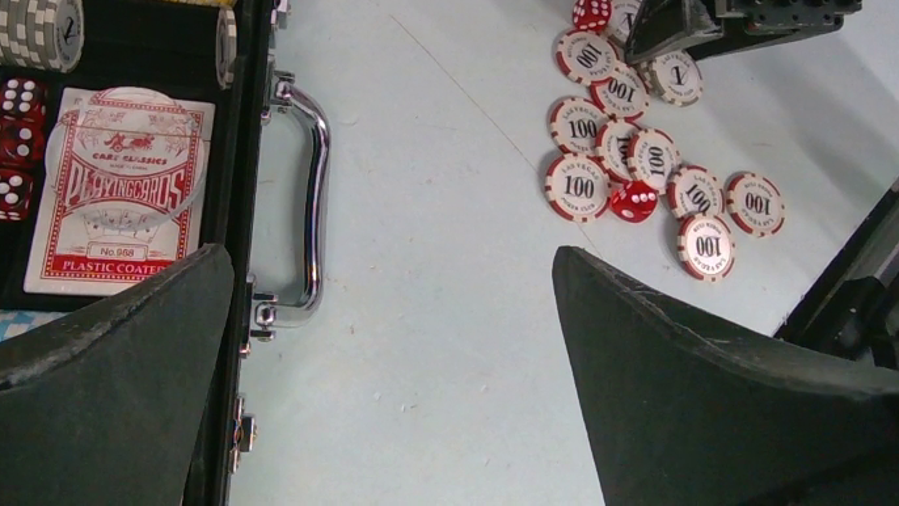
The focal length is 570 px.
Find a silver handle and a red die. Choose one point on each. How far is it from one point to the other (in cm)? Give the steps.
Silver handle: pixel (278, 312), depth ≈ 24.9 cm
Red die: pixel (4, 190), depth ≈ 22.8 cm
Gap across the image ≈ 12.1 cm
Depth gap = 24.9 − 22.8 = 2.1 cm
Straight-line distance = √(gap across the image² + depth gap²) = √(12.1² + 2.1²) = 12.3 cm
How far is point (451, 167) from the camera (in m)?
0.31
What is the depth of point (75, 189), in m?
0.23
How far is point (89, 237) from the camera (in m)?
0.23
